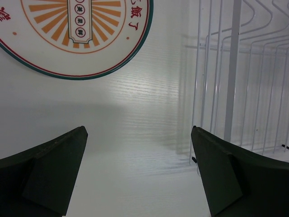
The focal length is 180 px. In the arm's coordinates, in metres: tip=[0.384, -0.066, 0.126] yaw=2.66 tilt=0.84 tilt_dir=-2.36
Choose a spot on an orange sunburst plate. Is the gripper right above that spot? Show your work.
Orange sunburst plate: pixel (81, 36)
Spot straight below the gripper: (115, 115)
Error right in the picture ≈ -0.044 m
Error up in the picture ≈ 0.108 m
Picture right, in the arm's axes = (cos(yaw), sin(yaw)) = (cos(2.66), sin(2.66)) = (-0.886, 0.463)
Picture up, in the arm's axes = (-sin(yaw), cos(yaw)) = (-0.463, -0.886)
Move = error right · picture right + error up · picture up = -0.044 · (-0.886, 0.463) + 0.108 · (-0.463, -0.886) = (-0.011, -0.116) m
New position = tip + move = (0.384, -0.066) + (-0.011, -0.116) = (0.373, -0.182) m
Length of the move = √((-0.011)² + (-0.116)²) = 0.117 m
Lined up (within 0.02 m)? 0.117 ≥ 0.02, so no
